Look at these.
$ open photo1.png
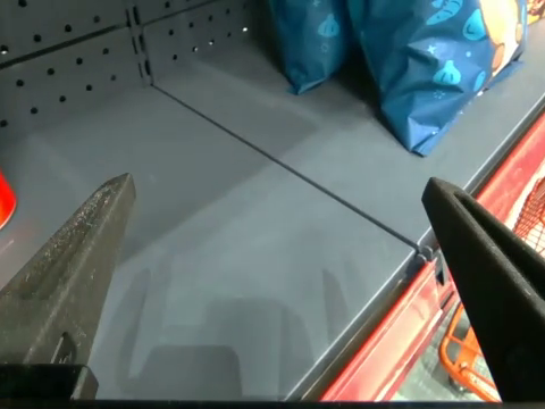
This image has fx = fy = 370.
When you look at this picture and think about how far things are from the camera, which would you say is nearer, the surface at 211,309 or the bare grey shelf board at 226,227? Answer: The surface at 211,309, it seems.
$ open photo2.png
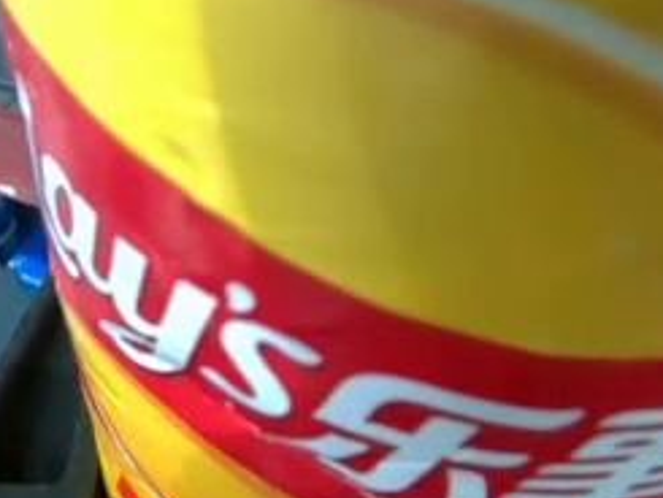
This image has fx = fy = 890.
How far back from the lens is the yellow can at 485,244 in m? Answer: 0.045 meters.
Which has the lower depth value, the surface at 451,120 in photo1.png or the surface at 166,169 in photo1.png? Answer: It's the surface at 166,169 in photo1.png.
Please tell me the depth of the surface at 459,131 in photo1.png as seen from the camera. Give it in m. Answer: About 0.312 meters.
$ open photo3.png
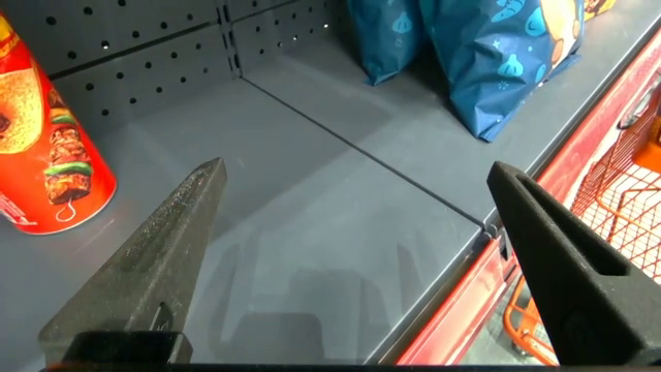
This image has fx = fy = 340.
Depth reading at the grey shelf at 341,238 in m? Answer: Its depth is about 0.194 meters.
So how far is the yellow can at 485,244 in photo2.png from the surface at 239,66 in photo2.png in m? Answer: About 0.015 meters, straight-line.
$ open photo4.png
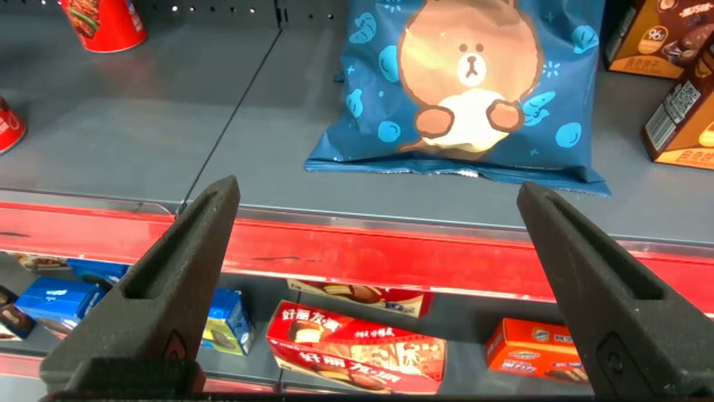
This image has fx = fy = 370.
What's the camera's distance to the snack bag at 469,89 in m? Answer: That's 0.205 meters.
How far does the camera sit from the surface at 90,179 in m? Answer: Around 0.251 meters.
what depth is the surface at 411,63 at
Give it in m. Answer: Depth: 0.201 meters.
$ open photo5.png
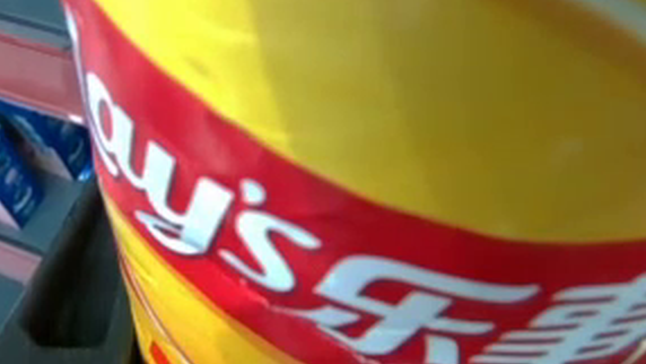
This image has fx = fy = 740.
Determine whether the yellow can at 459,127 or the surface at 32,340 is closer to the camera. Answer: The nearer one is the yellow can at 459,127.
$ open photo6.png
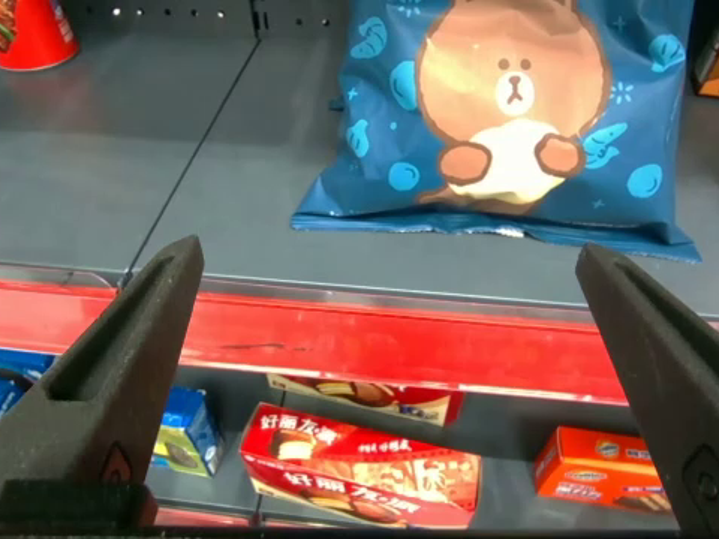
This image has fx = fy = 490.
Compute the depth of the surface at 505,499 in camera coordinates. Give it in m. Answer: The depth is 0.539 meters.
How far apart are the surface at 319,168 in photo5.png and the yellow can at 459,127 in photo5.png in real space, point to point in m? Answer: Close to 0.009 meters.
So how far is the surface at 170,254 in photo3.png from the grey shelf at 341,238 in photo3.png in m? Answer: Estimated: 0.123 meters.
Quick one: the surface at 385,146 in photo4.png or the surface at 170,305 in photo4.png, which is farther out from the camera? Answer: That would be the surface at 385,146 in photo4.png.
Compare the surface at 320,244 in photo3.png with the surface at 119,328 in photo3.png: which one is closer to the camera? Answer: Closer: the surface at 119,328 in photo3.png
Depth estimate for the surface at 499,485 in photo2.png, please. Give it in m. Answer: Approximately 0.060 meters.
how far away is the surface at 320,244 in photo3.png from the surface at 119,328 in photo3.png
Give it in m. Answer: About 0.133 meters apart.
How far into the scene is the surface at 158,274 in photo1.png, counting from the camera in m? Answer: About 0.208 meters from the camera.
